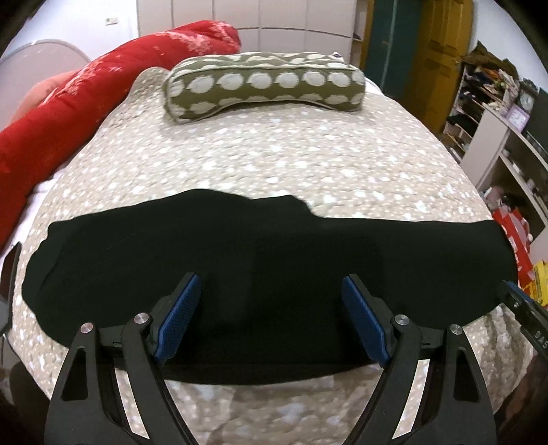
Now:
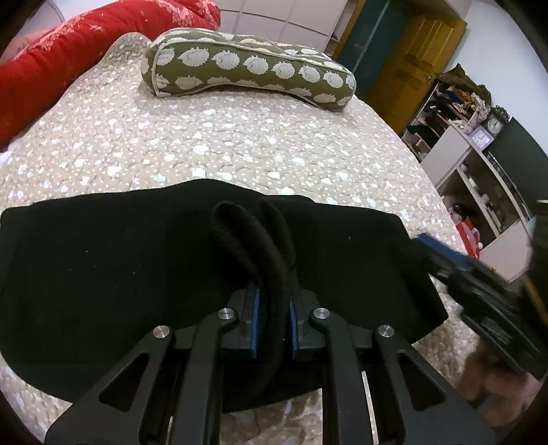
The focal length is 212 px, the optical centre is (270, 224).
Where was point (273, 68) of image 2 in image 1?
[276, 80]
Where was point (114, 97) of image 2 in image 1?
[143, 127]
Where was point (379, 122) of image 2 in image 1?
[403, 114]
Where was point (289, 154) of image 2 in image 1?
[292, 159]
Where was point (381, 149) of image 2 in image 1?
[400, 141]
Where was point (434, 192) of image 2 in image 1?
[464, 179]
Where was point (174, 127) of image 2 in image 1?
[190, 149]
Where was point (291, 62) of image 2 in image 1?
[293, 70]
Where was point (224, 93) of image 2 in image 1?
[237, 111]
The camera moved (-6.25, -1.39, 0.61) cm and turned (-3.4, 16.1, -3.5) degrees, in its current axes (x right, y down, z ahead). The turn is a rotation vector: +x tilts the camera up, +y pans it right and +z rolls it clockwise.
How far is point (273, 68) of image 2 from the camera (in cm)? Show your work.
In image 1: (276, 80)
Lens distortion: too large to triangulate
Depth: about 28.5 cm
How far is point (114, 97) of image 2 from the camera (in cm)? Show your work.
In image 1: (143, 127)
Lens distortion: too large to triangulate
Depth: about 24.5 cm
